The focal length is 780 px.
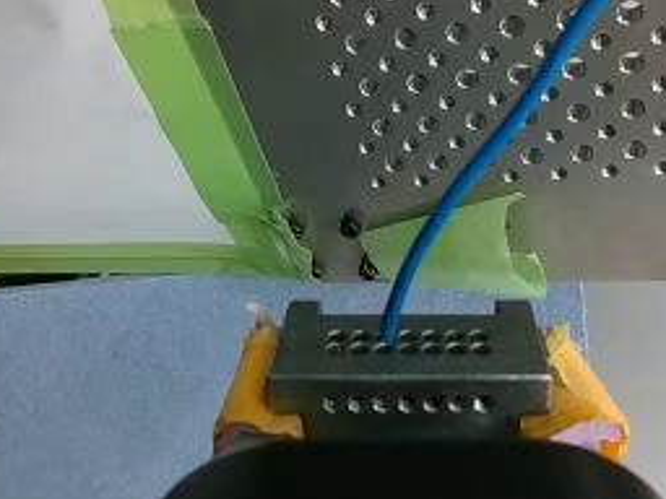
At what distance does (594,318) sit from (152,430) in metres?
0.295

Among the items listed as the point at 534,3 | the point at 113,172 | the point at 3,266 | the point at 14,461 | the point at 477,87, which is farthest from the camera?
the point at 14,461

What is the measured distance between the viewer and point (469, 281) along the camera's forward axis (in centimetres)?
38.1

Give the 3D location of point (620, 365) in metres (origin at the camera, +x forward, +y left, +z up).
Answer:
(0.425, -0.159, -0.064)

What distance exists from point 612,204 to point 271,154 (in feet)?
0.504

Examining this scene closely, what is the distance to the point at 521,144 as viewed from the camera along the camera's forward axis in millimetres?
320

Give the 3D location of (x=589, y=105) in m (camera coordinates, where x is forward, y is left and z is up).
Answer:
(0.297, -0.099, 0.056)

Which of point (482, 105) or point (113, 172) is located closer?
point (482, 105)

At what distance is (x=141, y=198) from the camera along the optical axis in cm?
41.2

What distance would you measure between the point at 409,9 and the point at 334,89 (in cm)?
5.2

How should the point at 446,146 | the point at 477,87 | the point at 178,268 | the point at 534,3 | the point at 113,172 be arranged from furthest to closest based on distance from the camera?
the point at 178,268
the point at 113,172
the point at 446,146
the point at 477,87
the point at 534,3

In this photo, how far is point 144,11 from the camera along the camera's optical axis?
1.050 feet

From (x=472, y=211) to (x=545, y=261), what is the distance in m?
0.046

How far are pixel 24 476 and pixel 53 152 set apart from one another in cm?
28.6

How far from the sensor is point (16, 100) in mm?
380

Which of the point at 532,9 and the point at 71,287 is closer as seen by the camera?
the point at 532,9

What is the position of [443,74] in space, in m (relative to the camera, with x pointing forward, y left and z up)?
(0.304, -0.043, 0.069)

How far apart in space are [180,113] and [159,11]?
0.051 metres

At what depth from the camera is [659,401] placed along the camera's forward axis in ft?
1.437

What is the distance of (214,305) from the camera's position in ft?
1.517

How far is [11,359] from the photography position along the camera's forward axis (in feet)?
1.699

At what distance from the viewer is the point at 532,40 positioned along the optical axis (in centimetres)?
28.3

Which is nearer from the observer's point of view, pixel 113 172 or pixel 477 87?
pixel 477 87
